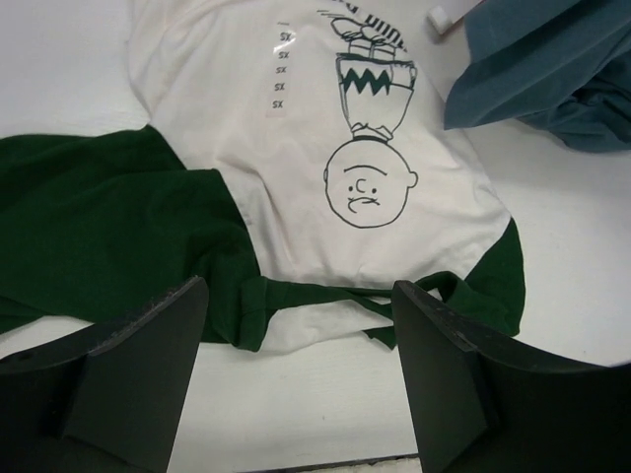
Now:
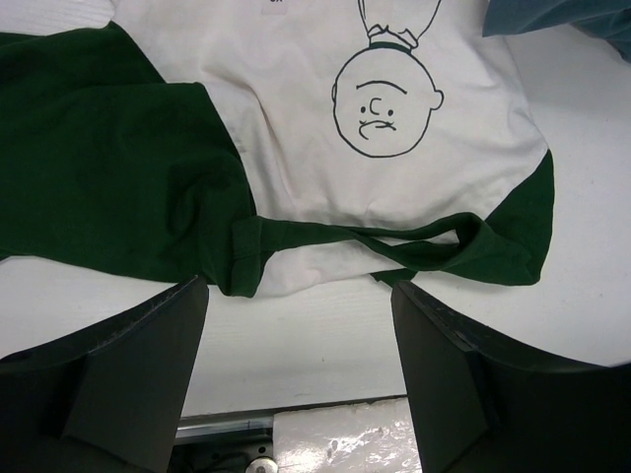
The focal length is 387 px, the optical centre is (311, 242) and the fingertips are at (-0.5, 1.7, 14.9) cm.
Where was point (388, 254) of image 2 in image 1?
[380, 311]
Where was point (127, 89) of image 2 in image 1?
[157, 175]
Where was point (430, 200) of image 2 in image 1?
[413, 263]
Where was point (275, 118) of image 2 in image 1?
[277, 196]
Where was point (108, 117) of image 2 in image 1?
[140, 197]
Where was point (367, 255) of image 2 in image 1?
[360, 314]
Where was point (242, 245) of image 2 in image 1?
[249, 301]
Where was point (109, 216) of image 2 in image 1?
[134, 279]
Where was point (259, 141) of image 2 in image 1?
[264, 215]
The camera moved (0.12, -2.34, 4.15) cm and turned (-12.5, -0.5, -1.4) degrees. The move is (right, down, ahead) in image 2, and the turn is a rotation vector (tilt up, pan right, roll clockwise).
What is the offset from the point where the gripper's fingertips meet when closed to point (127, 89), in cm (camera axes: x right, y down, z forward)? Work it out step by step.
In image 1: (157, 175)
Lens distortion: small
Without the rotation = (157, 175) rotated by (12.5, 0.5, 1.4) degrees = (154, 79)
Parallax in x = 154 - 127 = 27 px
Pixels from centre = 154 - 311 = -157 px
Depth = (focal length × move right - pixels from centre × move ahead) / parallax = (387 × 0.12 - (-157) × 4.15) / 27 = (46.44 - (-651.55)) / 27 = 697.99 / 27 = 25.9 cm
Right of the camera ≈ -12.5 cm
Down from the camera ≈ -10.4 cm
Offset = (right, down, depth) - fingertips = (-12.5, -10.4, 25.9) - (-0.5, 1.7, 14.9) = (-12.0, -12.1, 11.0) cm
Between the fingers? no
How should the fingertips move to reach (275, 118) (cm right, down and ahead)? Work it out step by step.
In image 1: (277, 196)
Lens distortion: small
Without the rotation = (277, 196) rotated by (12.5, 0.5, 1.4) degrees = (281, 106)
Parallax in y = 106 - 118 = -12 px
Pixels from centre = 106 - 242 = -136 px
Depth = (focal length × move down - pixels from centre × move ahead) / parallax = (387 × (-2.34) - (-136) × 4.15) / (-12) = (-905.58 - (-564.4)) / (-12) = -341.18 / (-12) = 28.4 cm
Right of the camera = (x - centre x) × depth / focal length = (275 - 311) × 28.4 / 387 = -2.6 cm
Down from the camera = (y - centre y) × depth / focal length = (118 - 242) × 28.4 / 387 = -9.1 cm
Offset = (right, down, depth) - fingertips = (-2.6, -9.1, 28.4) - (-0.5, 1.7, 14.9) = (-2.1, -10.8, 13.5) cm
Between the fingers? no
